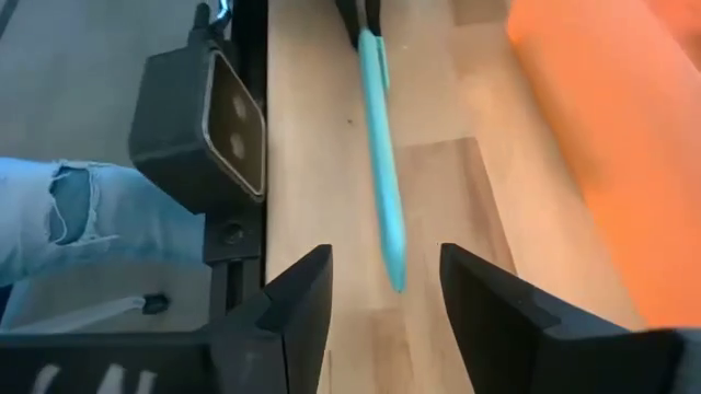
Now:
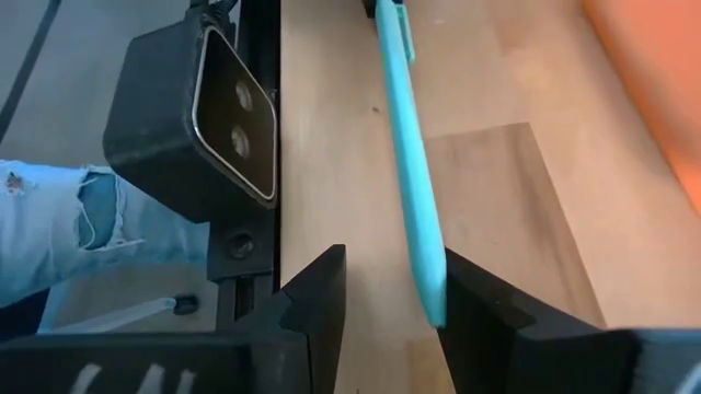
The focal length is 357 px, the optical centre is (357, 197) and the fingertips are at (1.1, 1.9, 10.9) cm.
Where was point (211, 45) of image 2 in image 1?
[217, 67]
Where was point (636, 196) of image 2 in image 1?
[552, 205]
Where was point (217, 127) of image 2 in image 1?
[220, 134]
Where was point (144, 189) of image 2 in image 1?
[157, 184]
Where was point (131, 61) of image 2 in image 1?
[149, 78]
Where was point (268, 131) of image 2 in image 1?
[258, 136]
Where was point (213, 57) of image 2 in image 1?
[218, 77]
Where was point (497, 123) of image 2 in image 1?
[450, 137]
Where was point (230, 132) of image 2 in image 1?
[229, 138]
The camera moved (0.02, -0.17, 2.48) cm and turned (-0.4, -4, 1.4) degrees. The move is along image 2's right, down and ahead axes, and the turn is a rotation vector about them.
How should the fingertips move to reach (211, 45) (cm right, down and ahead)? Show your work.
Same point in image 1: (217, 67)
Lens distortion: small
Without the rotation = (217, 67) rotated by (0.4, 4, -1.4) degrees = (242, 71)
Parallax in x = 242 - 211 = 31 px
Pixels from centre = 242 - 357 = -115 px
Depth = (focal length * move right - pixels from centre * move ahead) / parallax = (357 * 0.02 - (-115) * 2.48) / 31 = (7.14 - (-285.2)) / 31 = 292.34 / 31 = 9.4 cm
Right of the camera = (x - centre x) * depth / focal length = (211 - 357) * 9.4 / 357 = -3.8 cm
Down from the camera = (y - centre y) * depth / focal length = (45 - 197) * 9.4 / 357 = -4.0 cm
Offset = (right, down, depth) - fingertips = (-3.8, -4.0, 9.4) - (1.1, 1.9, 10.9) = (-4.9, -5.9, -1.5) cm
Between the fingers? no
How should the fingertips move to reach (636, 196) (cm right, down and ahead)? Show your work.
Same point in image 1: (552, 205)
Lens distortion: small
Without the rotation = (552, 205) rotated by (0.4, 4, -1.4) degrees = (586, 198)
Parallax in x = 586 - 636 = -50 px
Pixels from centre = 586 - 357 = 229 px
Depth = (focal length * move right - pixels from centre * move ahead) / parallax = (357 * 0.02 - 229 * 2.48) / (-50) = (7.14 - 567.92) / (-50) = -560.78 / (-50) = 11.2 cm
Right of the camera ~ 8.9 cm
Down from the camera ~ 0.0 cm
Offset = (right, down, depth) - fingertips = (8.9, 0.0, 11.2) - (1.1, 1.9, 10.9) = (7.8, -1.9, 0.3) cm
Between the fingers? no
